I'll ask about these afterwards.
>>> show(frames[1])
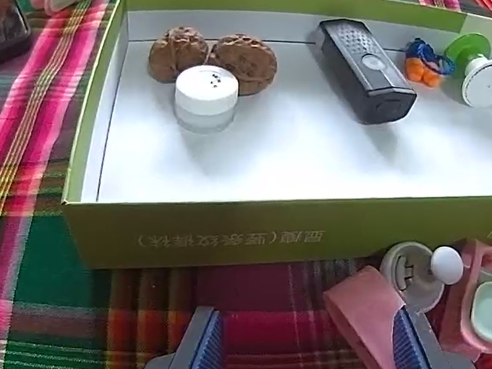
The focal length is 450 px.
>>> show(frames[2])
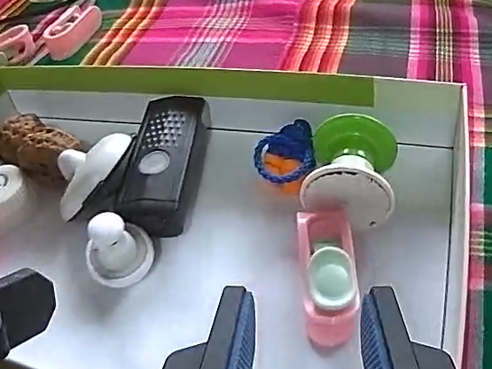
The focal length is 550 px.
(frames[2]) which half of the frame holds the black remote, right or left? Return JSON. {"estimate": "left"}
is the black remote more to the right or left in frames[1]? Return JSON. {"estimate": "right"}
